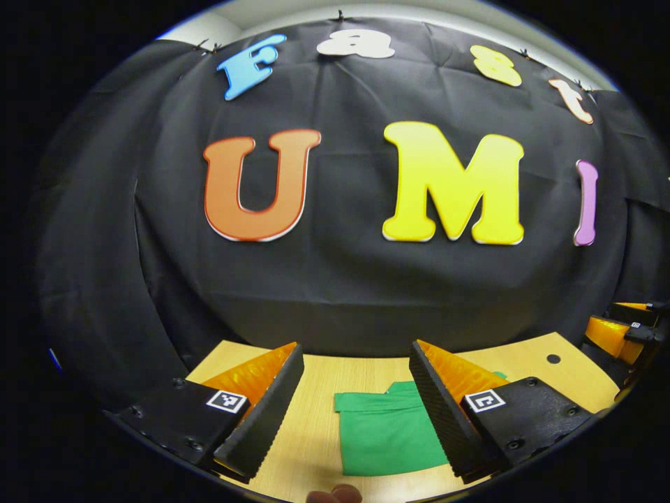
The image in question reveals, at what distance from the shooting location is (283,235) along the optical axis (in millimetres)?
492

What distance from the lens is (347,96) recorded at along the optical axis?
42.9 centimetres

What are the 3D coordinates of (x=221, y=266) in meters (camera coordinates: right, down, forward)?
(-0.291, 0.041, 0.518)

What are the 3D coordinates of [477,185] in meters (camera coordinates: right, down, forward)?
(0.314, -0.172, 0.406)

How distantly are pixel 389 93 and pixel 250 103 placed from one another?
0.382 meters

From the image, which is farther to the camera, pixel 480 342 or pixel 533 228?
pixel 480 342

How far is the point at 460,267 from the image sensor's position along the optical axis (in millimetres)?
440

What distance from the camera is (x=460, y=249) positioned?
43.7cm

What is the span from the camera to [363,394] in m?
0.382

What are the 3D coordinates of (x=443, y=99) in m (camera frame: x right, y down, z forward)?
(0.253, -0.438, 0.384)

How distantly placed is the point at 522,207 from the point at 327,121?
20.67 inches

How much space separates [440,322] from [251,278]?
47.4 cm

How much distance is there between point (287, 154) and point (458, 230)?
1.425ft

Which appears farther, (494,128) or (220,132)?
(220,132)

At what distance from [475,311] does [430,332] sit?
0.128m

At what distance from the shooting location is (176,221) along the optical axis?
0.496 metres

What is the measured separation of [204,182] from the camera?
1.662 feet

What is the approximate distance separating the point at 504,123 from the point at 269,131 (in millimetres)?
607

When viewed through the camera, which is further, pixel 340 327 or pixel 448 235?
pixel 340 327

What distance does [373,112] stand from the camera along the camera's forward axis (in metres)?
0.425

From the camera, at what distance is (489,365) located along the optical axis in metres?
0.405
